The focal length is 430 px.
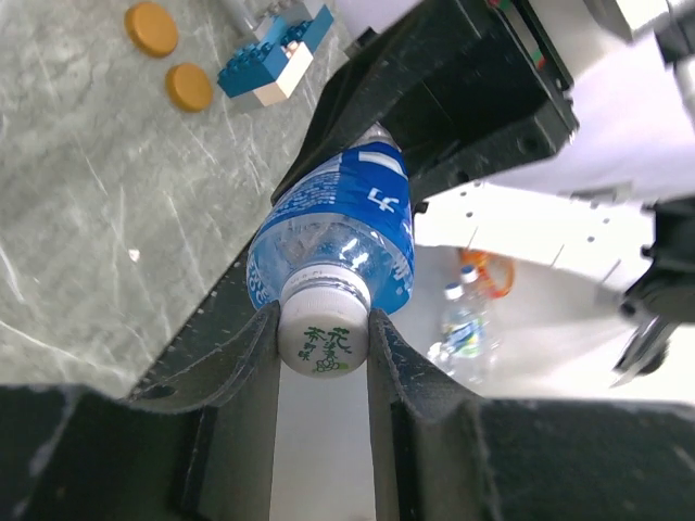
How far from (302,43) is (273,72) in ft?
0.186

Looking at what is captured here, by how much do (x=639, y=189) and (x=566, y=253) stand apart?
0.361 metres

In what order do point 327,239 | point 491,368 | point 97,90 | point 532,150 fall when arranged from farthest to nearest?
point 491,368
point 97,90
point 532,150
point 327,239

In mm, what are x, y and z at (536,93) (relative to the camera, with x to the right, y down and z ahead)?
(73, -65, 161)

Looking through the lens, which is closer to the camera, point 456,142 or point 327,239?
point 327,239

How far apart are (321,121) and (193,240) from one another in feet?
0.685

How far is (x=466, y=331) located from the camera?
75.2cm

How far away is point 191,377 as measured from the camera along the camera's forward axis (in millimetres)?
79

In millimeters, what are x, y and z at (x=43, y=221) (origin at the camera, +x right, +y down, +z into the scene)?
(-206, -28, 286)

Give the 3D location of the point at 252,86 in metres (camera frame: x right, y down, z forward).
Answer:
(-0.086, -0.163, 0.390)

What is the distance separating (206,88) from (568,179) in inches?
21.29

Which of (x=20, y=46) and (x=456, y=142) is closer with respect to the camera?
(x=456, y=142)

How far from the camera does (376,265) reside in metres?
0.151

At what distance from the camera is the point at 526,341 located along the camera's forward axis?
1109 mm

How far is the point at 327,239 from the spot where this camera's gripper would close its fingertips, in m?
0.026

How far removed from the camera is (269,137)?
1.492 ft

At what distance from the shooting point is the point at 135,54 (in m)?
0.338

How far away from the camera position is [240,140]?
1.389ft

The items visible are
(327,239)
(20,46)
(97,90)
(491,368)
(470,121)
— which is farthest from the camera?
(491,368)

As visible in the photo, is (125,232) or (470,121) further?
(125,232)

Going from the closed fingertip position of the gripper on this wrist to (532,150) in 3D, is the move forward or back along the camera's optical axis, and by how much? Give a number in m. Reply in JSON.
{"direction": "forward", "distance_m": 0.019}

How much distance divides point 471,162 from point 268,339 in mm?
122

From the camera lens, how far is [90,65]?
311mm

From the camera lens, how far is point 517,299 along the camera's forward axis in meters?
0.986

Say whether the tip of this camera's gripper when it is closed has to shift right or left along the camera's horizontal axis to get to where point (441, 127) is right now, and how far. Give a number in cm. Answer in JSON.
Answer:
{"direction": "right", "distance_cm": 5.2}

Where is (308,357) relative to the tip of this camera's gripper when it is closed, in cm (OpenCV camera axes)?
(-0.2, 0.3, -5.4)

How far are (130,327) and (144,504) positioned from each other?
34.4cm
